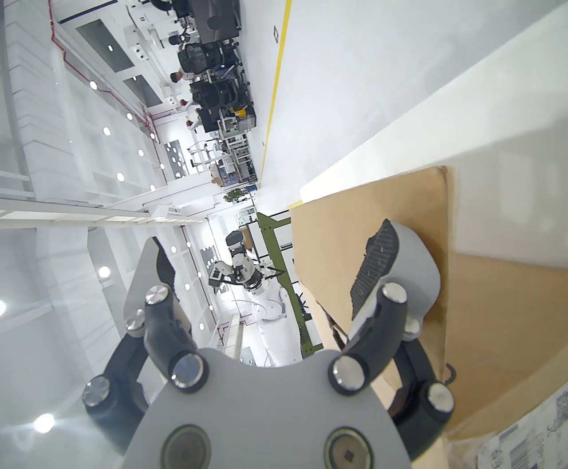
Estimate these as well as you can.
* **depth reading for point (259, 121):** 3.52 meters
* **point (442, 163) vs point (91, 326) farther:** point (91, 326)
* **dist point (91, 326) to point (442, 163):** 5.69 meters
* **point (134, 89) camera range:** 6.29 meters
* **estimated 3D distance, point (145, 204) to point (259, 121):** 4.40 meters
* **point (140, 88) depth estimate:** 6.29 meters
